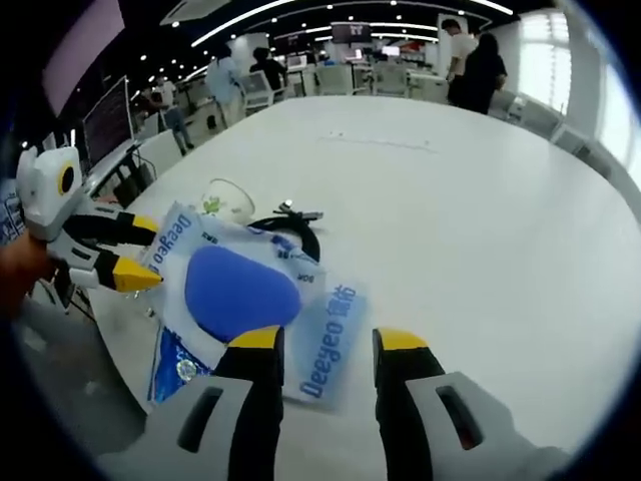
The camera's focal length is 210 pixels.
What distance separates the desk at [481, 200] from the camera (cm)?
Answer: About 24.7 cm.
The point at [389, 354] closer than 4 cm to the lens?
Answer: No.
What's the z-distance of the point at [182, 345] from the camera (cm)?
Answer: About 12.8 cm.
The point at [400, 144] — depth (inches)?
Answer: About 15.2 in.
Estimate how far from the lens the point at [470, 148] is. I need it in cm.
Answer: About 36.7 cm.
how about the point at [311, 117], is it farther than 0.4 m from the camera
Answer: Yes.
